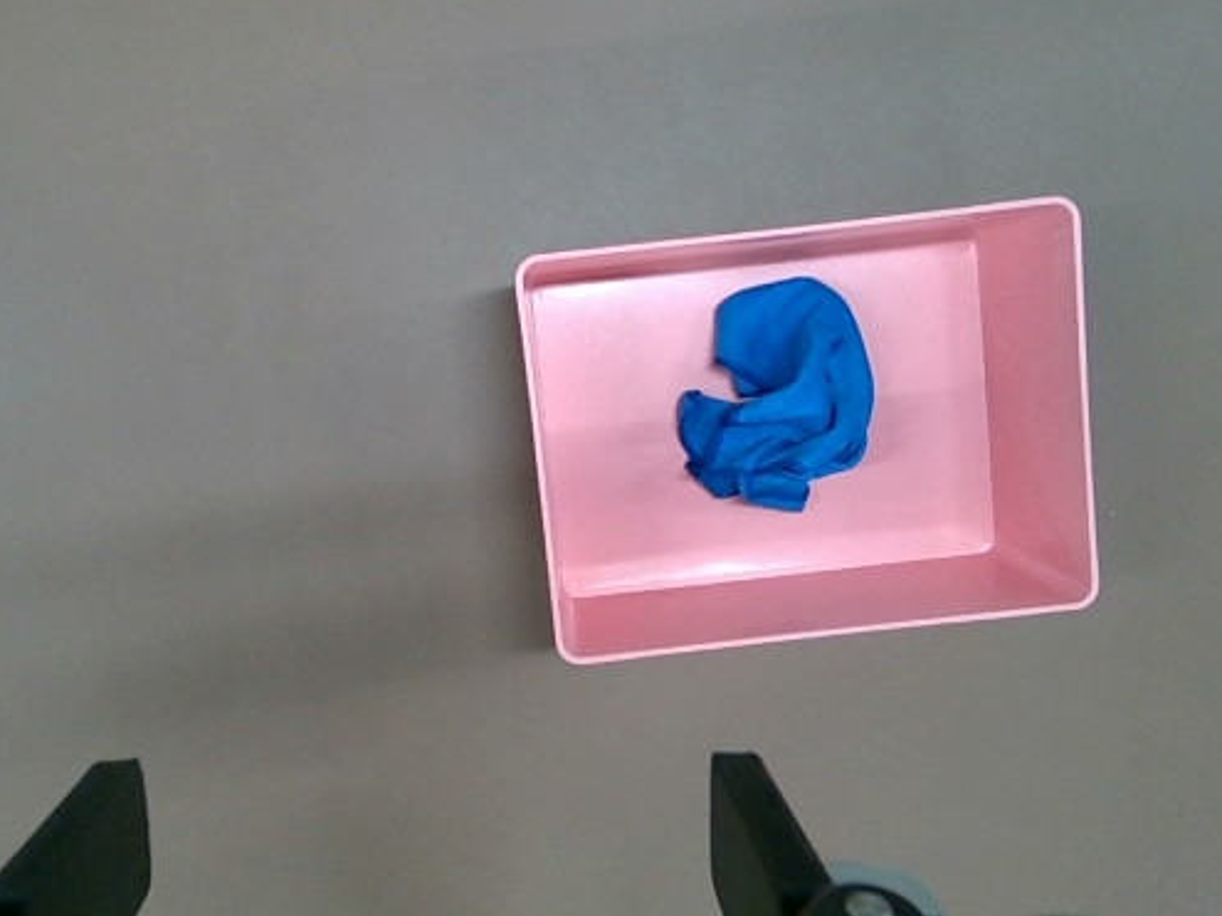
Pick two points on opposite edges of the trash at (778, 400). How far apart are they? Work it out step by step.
Real size: about 14.9 cm
Edge pixels: (755, 505), (805, 278)
Apparent size = sqrt((805 - 755)^2 + (505 - 278)^2) = 232 px
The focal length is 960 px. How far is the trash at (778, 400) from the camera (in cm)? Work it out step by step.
Depth = focal length * real size / apparent size = 960 * 14.9 / 232 = 61.7 cm
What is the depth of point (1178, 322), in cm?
63.1
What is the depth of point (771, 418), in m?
0.583
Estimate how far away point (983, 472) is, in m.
0.645
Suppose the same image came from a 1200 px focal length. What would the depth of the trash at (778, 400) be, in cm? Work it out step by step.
Depth = focal length * real size / apparent size = 1200 * 14.9 / 232 = 77.1 cm
